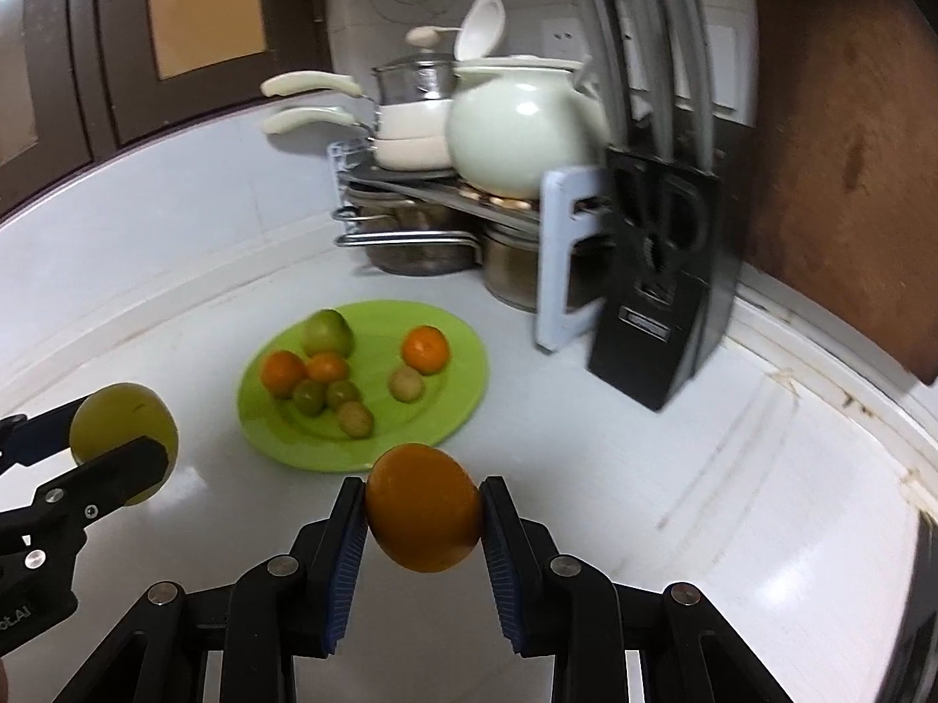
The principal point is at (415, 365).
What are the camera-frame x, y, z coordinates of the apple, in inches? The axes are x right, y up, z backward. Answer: (-4.4, -0.7, -4.8)
